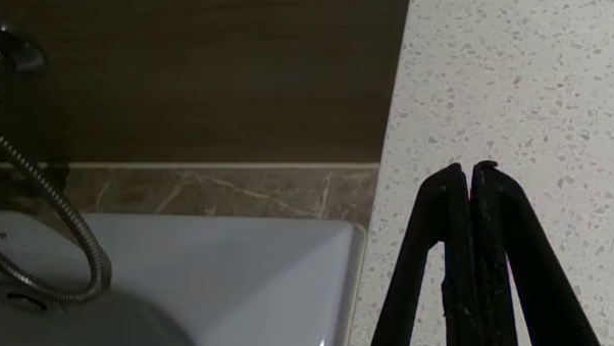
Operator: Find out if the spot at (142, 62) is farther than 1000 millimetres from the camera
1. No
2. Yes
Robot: 1
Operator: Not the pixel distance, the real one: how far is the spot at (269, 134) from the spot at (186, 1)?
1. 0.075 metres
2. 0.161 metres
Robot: 2
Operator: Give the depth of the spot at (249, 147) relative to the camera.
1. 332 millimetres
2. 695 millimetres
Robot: 2
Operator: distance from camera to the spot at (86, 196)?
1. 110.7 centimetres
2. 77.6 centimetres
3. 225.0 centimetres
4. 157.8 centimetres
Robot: 2
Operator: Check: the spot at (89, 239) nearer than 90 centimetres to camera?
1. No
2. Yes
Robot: 2
